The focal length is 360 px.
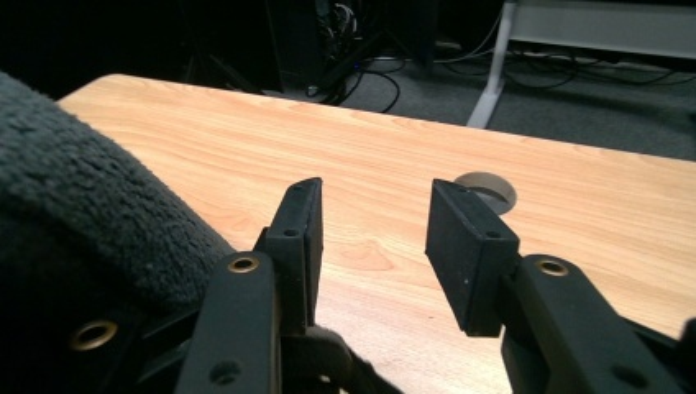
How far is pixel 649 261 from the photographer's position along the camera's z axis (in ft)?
0.735

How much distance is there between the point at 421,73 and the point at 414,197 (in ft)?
5.146

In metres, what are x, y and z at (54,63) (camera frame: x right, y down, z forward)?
(-0.803, -0.367, 0.973)

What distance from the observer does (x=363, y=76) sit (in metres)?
1.750

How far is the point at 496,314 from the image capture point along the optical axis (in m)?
0.077

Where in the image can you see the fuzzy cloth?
[81, 214]

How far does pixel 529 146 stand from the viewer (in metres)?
0.314

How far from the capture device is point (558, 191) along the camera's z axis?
10.78 inches

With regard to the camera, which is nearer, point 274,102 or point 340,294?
point 340,294

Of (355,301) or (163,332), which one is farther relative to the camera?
(355,301)

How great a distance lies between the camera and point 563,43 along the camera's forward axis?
49.54 inches

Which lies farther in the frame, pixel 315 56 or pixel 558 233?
pixel 315 56

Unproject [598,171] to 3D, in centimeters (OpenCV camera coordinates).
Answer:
(20.1, -2.0, 28.4)

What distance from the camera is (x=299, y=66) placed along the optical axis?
4.972 ft

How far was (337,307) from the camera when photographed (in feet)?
0.740

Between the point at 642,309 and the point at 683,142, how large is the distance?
1.386 metres

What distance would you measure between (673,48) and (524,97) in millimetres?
459

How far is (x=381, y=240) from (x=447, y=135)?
139mm
